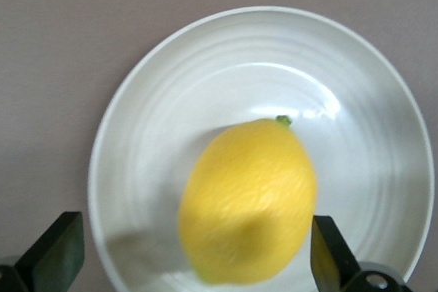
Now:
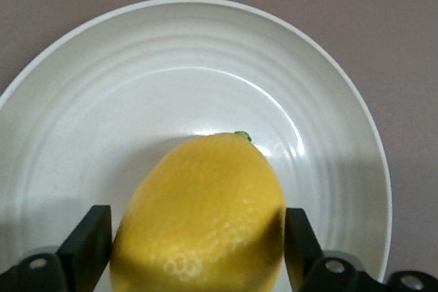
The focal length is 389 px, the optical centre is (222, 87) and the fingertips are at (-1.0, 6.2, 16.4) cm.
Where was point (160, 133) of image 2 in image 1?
[223, 124]
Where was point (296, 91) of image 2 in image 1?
[327, 64]
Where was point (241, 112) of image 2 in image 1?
[284, 92]
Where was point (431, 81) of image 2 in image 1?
out of view
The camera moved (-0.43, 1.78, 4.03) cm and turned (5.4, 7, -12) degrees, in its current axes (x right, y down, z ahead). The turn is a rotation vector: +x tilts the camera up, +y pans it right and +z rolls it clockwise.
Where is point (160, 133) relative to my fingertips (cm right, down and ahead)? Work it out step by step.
Match in image 1: (223, 124)
Lens distortion: small
Corrected for the turn = (223, 124) rotated by (-5.4, -7, 12) degrees = (163, 156)
Parallax in y = 156 - 133 = 23 px
Pixels from centre = 156 - 87 = 69 px
Depth = (focal length × move down - pixels from centre × move ahead) / parallax = (389 × 1.78 - 69 × 4.03) / 23 = (692.42 - 278.07) / 23 = 414.35 / 23 = 18.0 cm
Right of the camera = (x - centre x) × depth / focal length = (160 - 222) × 18.0 / 389 = -2.9 cm
Down from the camera = (y - centre y) × depth / focal length = (133 - 87) × 18.0 / 389 = 2.1 cm
From the fingertips = (right, down, depth) - fingertips = (-2.9, 2.1, 18.0) - (-1.0, 6.2, 16.4) = (-1.9, -4.1, 1.6) cm
If I closed now, would that point be between the fingertips? no
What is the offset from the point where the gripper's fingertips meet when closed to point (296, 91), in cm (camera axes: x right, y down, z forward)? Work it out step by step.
Match in image 1: (327, 64)
Lens distortion: small
Corrected for the turn = (327, 64) rotated by (-5.4, -7, 12) degrees = (276, 118)
Parallax in y = 118 - 91 = 27 px
Pixels from centre = 118 - 87 = 31 px
Depth = (focal length × move down - pixels from centre × move ahead) / parallax = (389 × 1.78 - 31 × 4.03) / 27 = (692.42 - 124.93) / 27 = 567.49 / 27 = 21.0 cm
Right of the camera = (x - centre x) × depth / focal length = (296 - 222) × 21.0 / 389 = 4.0 cm
Down from the camera = (y - centre y) × depth / focal length = (91 - 87) × 21.0 / 389 = 0.2 cm
From the fingertips = (right, down, depth) - fingertips = (4.0, 0.2, 21.0) - (-1.0, 6.2, 16.4) = (5.0, -6.0, 4.6) cm
If I closed now, would that point be between the fingertips? no
